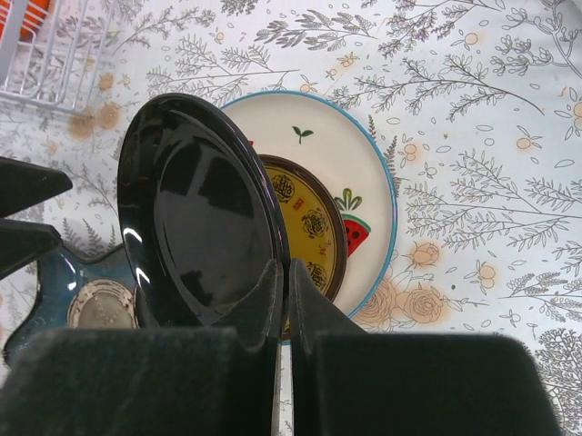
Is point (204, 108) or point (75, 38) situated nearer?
point (204, 108)

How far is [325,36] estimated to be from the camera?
1.012 feet

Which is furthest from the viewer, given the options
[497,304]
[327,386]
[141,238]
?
[497,304]

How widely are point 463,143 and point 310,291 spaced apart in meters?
0.221

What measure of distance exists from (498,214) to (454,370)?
0.266m

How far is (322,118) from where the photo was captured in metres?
0.282

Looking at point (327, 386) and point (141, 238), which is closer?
point (327, 386)

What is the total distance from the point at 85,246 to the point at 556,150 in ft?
1.460

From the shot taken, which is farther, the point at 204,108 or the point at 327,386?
the point at 204,108

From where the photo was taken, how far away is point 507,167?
0.848 ft

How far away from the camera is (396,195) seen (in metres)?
0.284

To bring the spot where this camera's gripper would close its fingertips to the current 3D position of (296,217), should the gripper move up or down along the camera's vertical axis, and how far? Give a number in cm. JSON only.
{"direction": "up", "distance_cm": 2.3}

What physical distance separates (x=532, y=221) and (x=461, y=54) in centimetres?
13.6

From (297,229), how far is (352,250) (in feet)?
0.152

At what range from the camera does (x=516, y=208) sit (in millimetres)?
256

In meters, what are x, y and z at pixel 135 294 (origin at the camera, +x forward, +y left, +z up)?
(0.322, 0.141, -0.066)

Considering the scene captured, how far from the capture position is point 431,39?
0.279 metres

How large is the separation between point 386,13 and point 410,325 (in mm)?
254

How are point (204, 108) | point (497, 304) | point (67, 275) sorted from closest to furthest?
1. point (204, 108)
2. point (497, 304)
3. point (67, 275)

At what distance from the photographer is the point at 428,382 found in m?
0.031

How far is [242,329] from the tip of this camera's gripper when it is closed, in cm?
7.2

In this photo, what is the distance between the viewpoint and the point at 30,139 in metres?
0.429

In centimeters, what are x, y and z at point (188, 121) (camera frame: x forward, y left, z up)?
(17.6, 5.1, 5.0)

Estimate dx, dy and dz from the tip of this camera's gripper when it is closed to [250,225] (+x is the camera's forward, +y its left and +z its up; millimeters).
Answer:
(26, 19, 17)

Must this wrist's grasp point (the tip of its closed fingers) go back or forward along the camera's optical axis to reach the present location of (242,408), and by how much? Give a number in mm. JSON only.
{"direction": "back", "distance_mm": 101}

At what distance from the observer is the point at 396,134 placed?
0.938 ft

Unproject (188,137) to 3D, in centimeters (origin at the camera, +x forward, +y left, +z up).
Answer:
(18.7, 5.4, 4.4)
